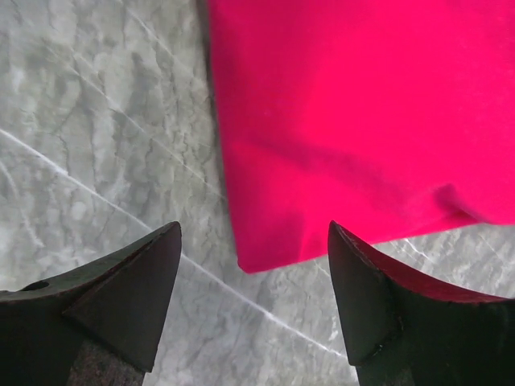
Query: What's the horizontal offset of the red cloth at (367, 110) from the tool tip in this view (inches)?
Result: 2.4 inches right
Query: In the direction the fingers point, how far is the red cloth ahead of the jaws (inches)?
Result: 2.3 inches
